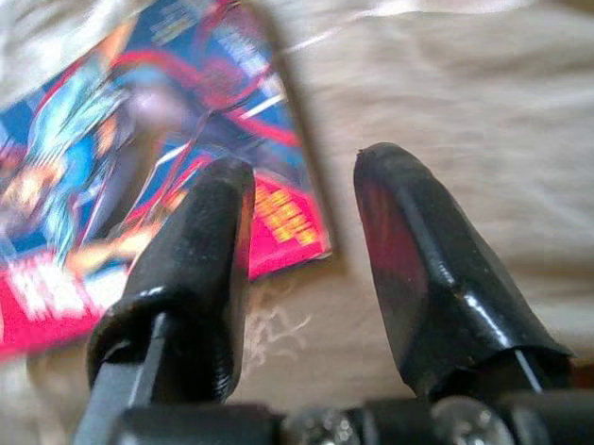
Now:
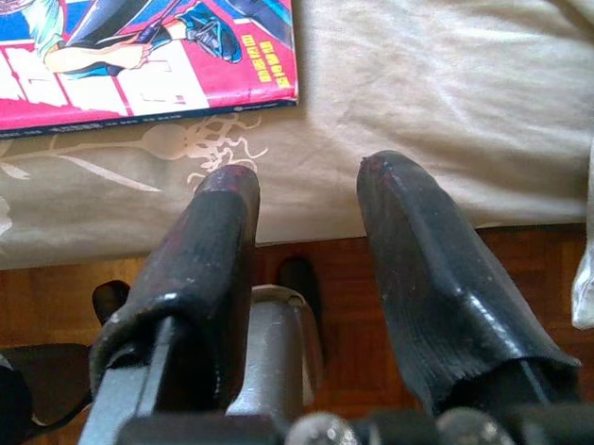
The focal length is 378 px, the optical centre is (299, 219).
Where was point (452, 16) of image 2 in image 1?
[513, 89]
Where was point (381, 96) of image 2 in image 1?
hidden
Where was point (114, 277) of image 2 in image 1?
hidden
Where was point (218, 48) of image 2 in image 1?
hidden
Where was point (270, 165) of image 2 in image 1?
[320, 334]
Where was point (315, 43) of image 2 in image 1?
[339, 174]
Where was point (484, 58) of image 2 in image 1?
[585, 130]
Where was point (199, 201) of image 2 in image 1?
on the gripper
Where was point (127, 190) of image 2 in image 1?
hidden
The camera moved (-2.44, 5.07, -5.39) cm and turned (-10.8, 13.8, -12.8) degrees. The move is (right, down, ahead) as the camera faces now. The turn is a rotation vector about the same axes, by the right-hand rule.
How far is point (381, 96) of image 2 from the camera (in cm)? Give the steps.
In image 1: hidden, so can't triangulate
Depth by eye ≈ 22.1 cm
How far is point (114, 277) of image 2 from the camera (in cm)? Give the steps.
In image 1: hidden, so can't triangulate
Depth by eye ≈ 77.2 cm
